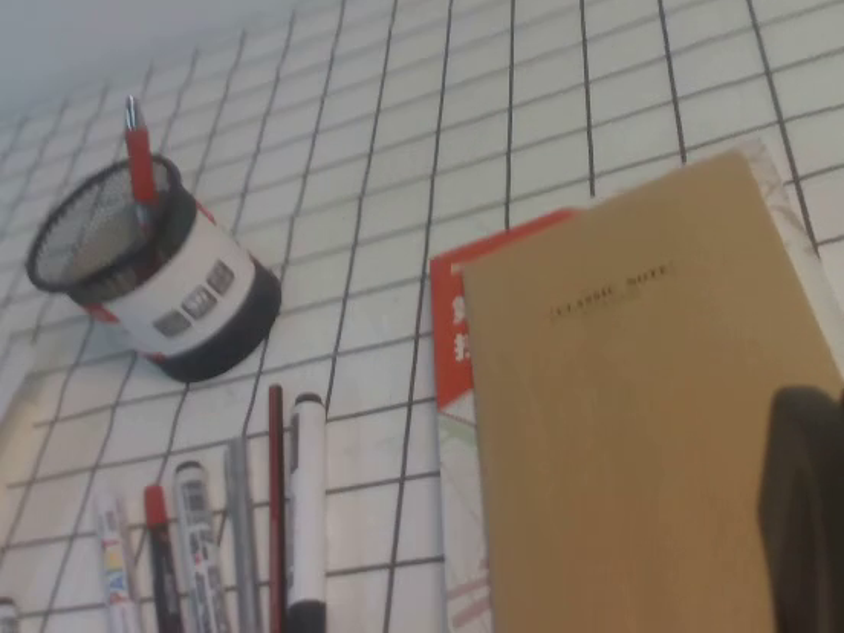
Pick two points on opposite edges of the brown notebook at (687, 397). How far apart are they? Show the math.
Real size ≈ 14.2 cm
Edges: (477, 416), (840, 384)
Size in pixels = √((840 − 477)² + (416 − 384)²) = 364 px
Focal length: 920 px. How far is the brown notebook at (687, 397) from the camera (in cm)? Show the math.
Depth = focal length × real size / size in pixels = 920 × 14.2 / 364 = 35.9 cm
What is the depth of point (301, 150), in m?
0.613
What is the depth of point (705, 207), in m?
0.396
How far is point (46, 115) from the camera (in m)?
0.815
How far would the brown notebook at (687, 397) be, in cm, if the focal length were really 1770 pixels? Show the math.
Depth = focal length × real size / size in pixels = 1770 × 14.2 / 364 = 69.0 cm
